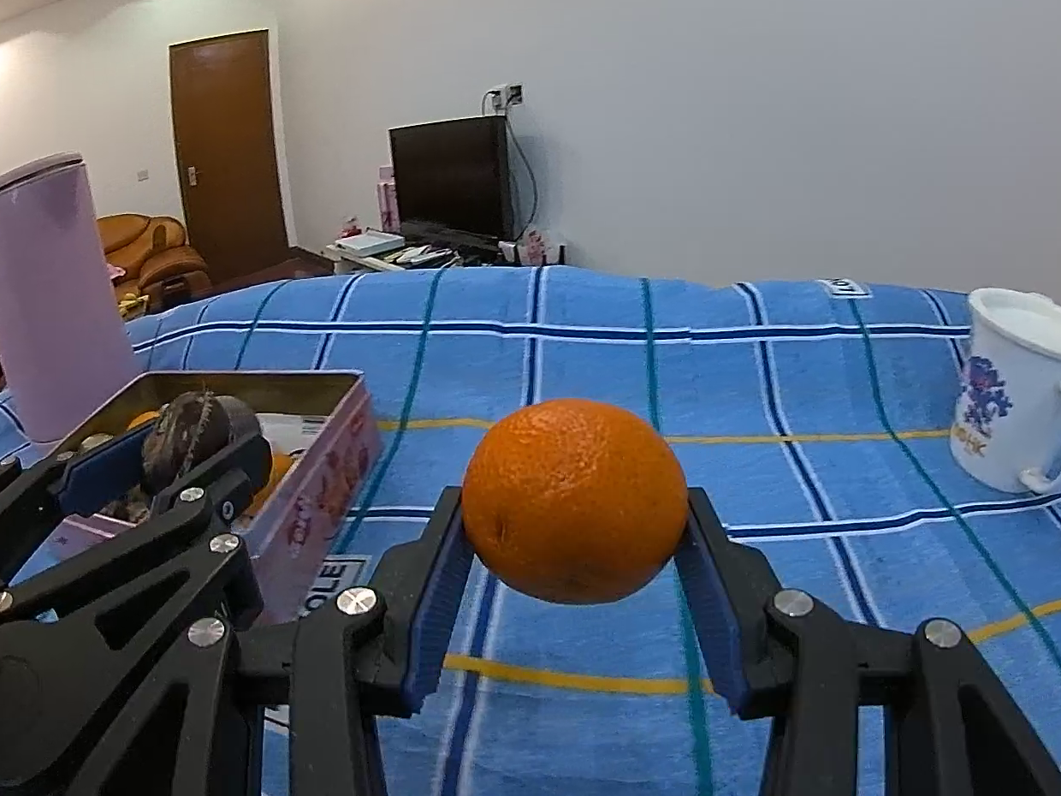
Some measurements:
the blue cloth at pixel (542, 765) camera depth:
13.0 cm
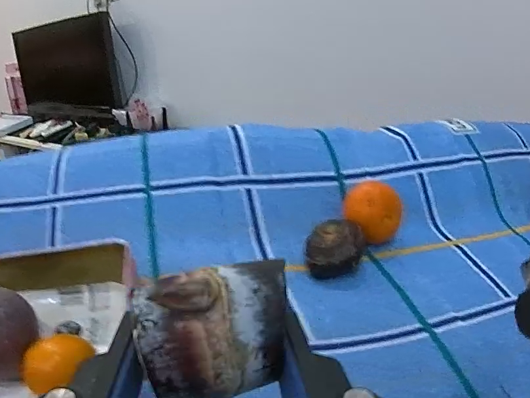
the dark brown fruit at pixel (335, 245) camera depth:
25.9 cm
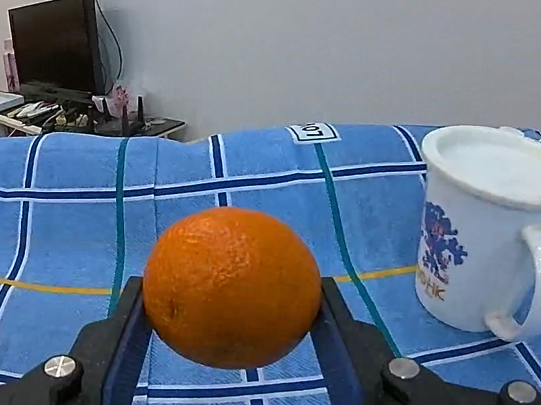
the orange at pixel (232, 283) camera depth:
9.3 cm
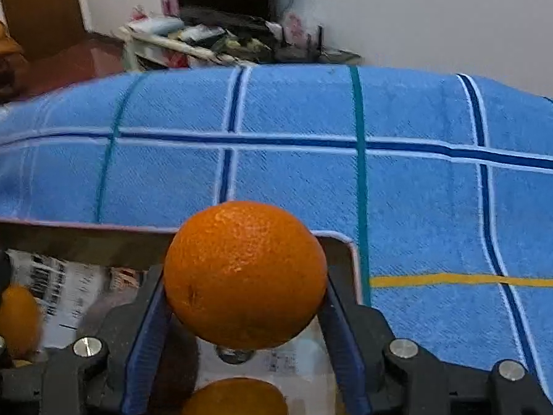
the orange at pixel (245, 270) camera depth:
9.4 cm
